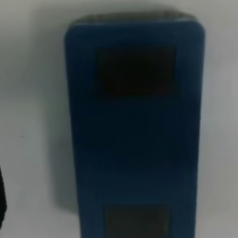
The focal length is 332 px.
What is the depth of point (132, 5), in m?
0.141
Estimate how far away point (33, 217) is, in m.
0.158
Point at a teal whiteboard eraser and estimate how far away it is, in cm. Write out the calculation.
Position in the image: (133, 133)
Edge pixels: (71, 124), (199, 124)
Span in the image = 199 − 71 = 128 px
Real span ≈ 4.7 cm
Distance from the camera = focal length × real span / span in the image = 332 × 4.7 / 128 = 12.2 cm
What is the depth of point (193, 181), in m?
0.128
